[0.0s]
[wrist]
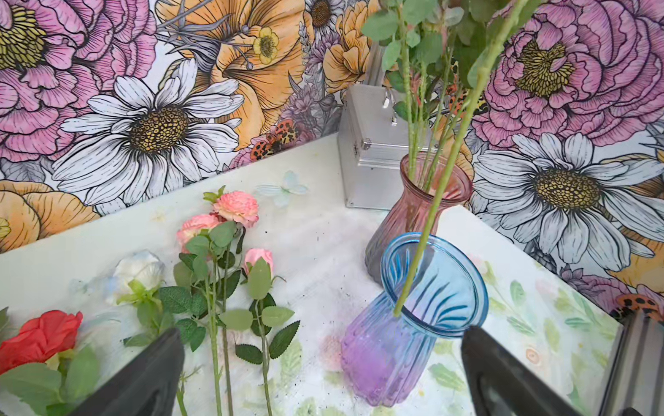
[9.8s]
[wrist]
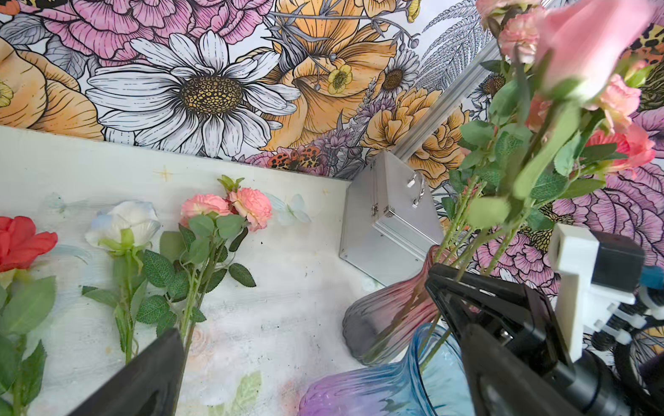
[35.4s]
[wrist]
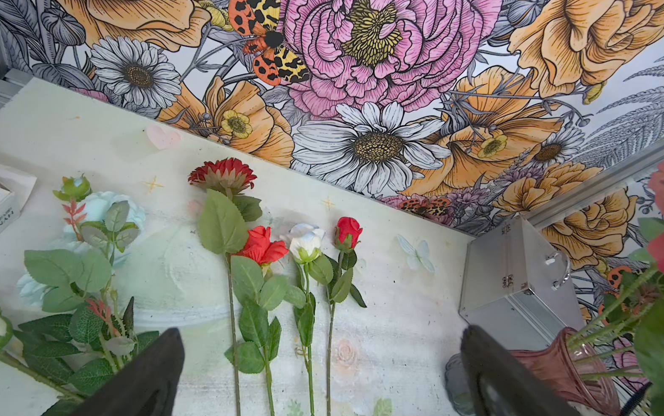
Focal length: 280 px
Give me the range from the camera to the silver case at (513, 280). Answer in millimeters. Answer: 602
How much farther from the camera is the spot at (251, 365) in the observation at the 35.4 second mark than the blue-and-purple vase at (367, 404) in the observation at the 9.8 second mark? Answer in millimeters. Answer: 62
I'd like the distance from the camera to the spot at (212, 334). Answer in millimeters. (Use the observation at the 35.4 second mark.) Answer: 382
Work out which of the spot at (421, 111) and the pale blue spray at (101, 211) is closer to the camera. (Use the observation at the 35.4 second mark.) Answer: pale blue spray at (101, 211)
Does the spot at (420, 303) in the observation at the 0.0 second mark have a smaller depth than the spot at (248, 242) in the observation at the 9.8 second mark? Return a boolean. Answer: True
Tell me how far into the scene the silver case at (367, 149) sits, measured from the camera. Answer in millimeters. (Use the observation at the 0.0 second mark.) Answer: 529
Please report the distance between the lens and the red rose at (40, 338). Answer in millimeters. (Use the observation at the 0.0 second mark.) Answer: 342
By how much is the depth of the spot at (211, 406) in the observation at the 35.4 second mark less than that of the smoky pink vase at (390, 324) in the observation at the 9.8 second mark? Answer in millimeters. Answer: 126
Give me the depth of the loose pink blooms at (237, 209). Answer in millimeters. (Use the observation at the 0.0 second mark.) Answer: 477
